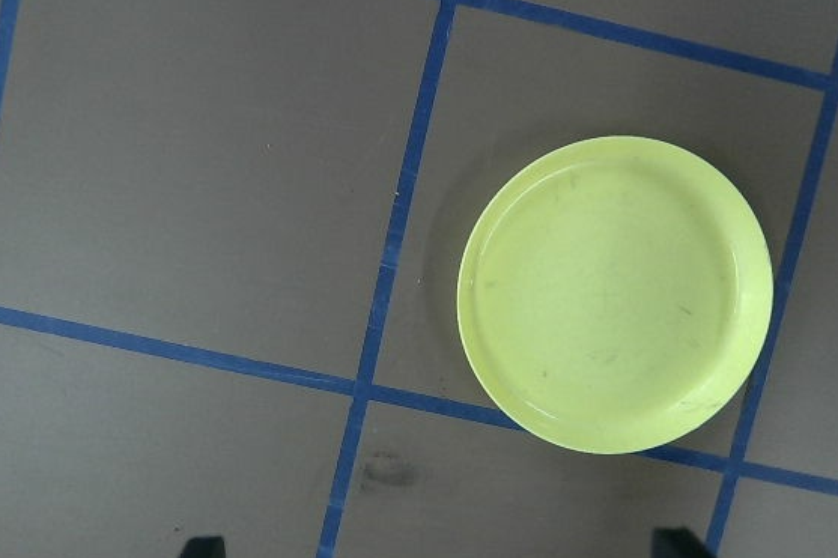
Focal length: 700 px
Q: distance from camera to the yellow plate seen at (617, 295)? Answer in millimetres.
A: 415
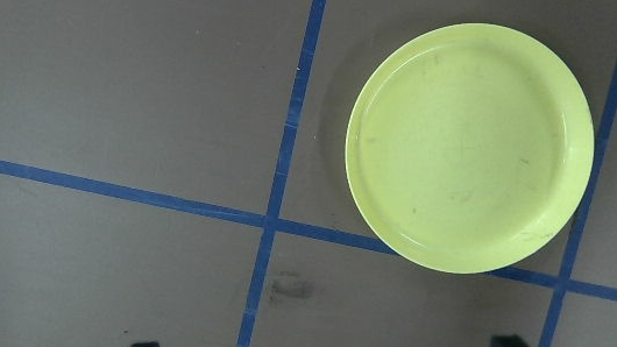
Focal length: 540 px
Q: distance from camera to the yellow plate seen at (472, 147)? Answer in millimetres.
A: 409
